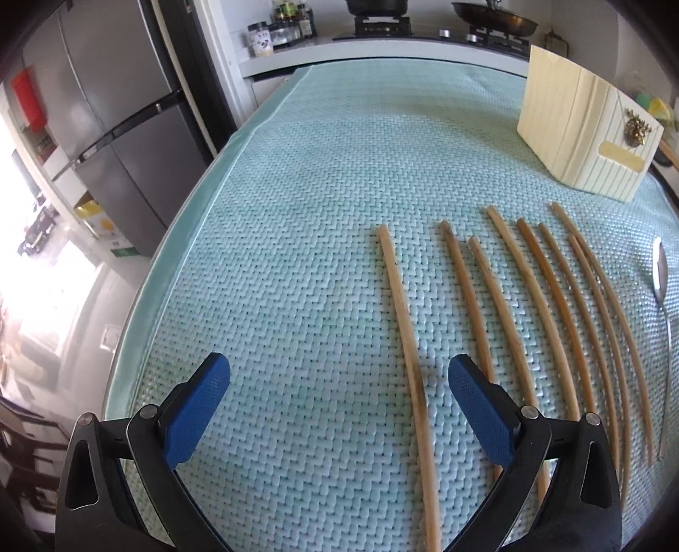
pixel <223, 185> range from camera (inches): 8.1
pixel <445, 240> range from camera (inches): 5.5
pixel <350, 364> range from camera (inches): 4.3
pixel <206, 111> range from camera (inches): 21.7
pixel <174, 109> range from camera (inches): 21.1
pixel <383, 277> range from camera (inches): 5.2
